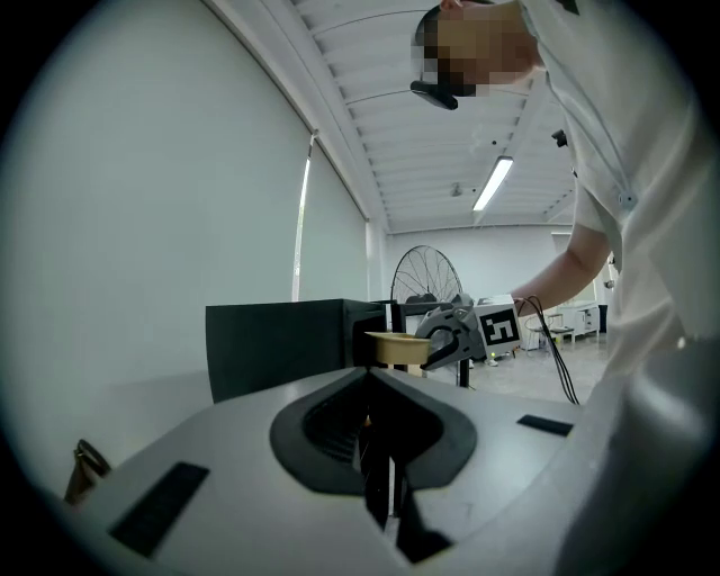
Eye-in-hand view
> Kindly provide the distance between the black fridge at 281,344 and the point at 271,286. Use meters. Digits only.
0.70
> Compare the black fridge at 281,344 with the point at 351,286: which one is closer to the camera?
black fridge at 281,344
> The point at 246,269 vs the point at 317,305, which is nearer the lens?
point at 317,305
> closer one? the point at 437,174 / the point at 262,180
point at 262,180
> Is the point at 432,237 nearer to the camera than the point at 271,286, or the other way round?
point at 271,286
> Could you tell me how far apart the point at 317,305 and the point at 432,237 really are in meters? Digits only.
3.85
